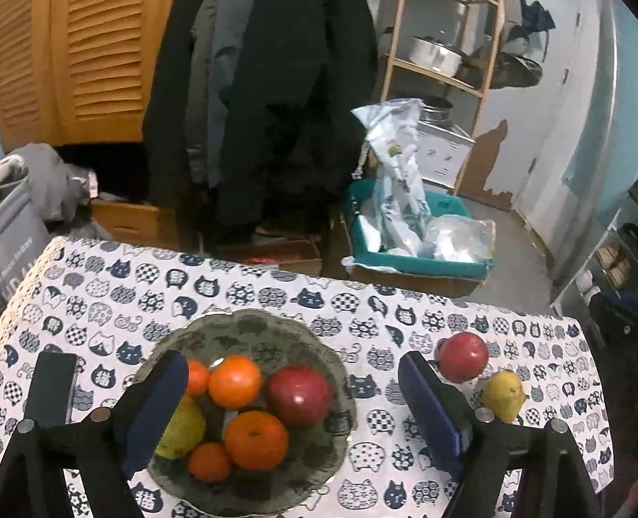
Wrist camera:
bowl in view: Y
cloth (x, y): (245, 293)
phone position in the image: (52, 391)
